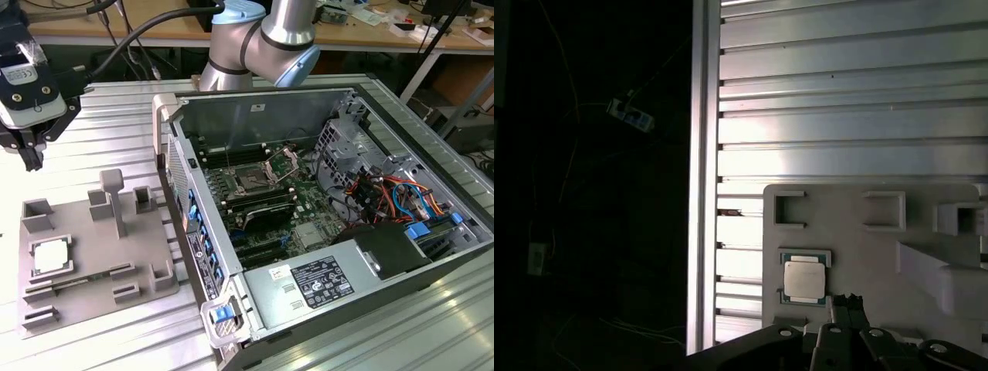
I want to know how far the ribbed metal table at (849, 92) is from the camera. Report lengths in cm. Answer: 33.7 cm
I want to know how far the cpu at (804, 279) is from the camera. Report lengths in cm. Answer: 32.2 cm
I want to know how far the surface at (880, 350) is from the camera. Report lengths in cm. Answer: 9.2 cm
I want to know how far the surface at (612, 154) is from the camera. Report lengths in cm. Answer: 135.9 cm
